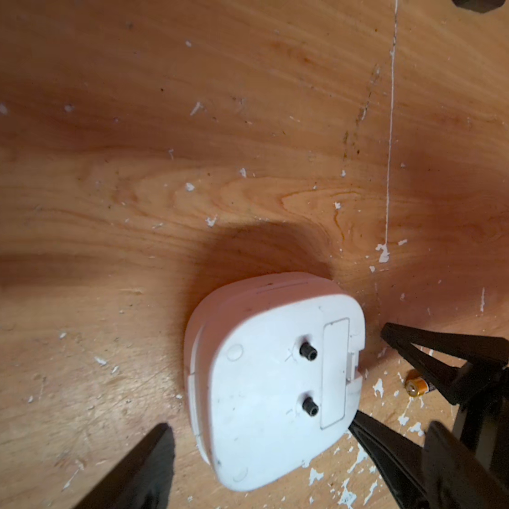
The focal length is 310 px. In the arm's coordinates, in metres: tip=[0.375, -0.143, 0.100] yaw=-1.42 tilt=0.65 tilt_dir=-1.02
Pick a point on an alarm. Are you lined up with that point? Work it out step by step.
Alarm: at (272, 383)
Spot straight below the gripper: (242, 375)
Error right in the picture: about 0.015 m
Error up in the picture: about -0.009 m
Picture right, in the arm's axes = (cos(yaw), sin(yaw)) = (cos(-1.42), sin(-1.42)) = (0.150, -0.989)
Picture up, in the arm's axes = (-sin(yaw), cos(yaw)) = (0.989, 0.150)
Move = error right * picture right + error up * picture up = 0.015 * (0.150, -0.989) + (-0.009) * (0.989, 0.150) = (-0.007, -0.016) m
Target = tip + move = (0.375, -0.143) + (-0.007, -0.016) = (0.368, -0.159) m
Distance to move = sqrt((-0.007)^2 + (-0.016)^2) = 0.017 m
Lined up (within 0.02 m)? 0.017 < 0.02, so yes
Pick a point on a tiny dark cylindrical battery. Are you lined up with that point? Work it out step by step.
Tiny dark cylindrical battery: at (417, 388)
Spot straight below the gripper: (242, 375)
Error right in the picture: about 0.173 m
Error up in the picture: about -0.088 m
Picture right, in the arm's axes = (cos(yaw), sin(yaw)) = (cos(-1.42), sin(-1.42)) = (0.150, -0.989)
Picture up, in the arm's axes = (-sin(yaw), cos(yaw)) = (0.989, 0.150)
Move = error right * picture right + error up * picture up = 0.173 * (0.150, -0.989) + (-0.088) * (0.989, 0.150) = (-0.061, -0.184) m
Target = tip + move = (0.375, -0.143) + (-0.061, -0.184) = (0.314, -0.327) m
Distance to move = sqrt((-0.061)^2 + (-0.184)^2) = 0.194 m
Lined up (within 0.02 m)? 0.194 >= 0.02, so no
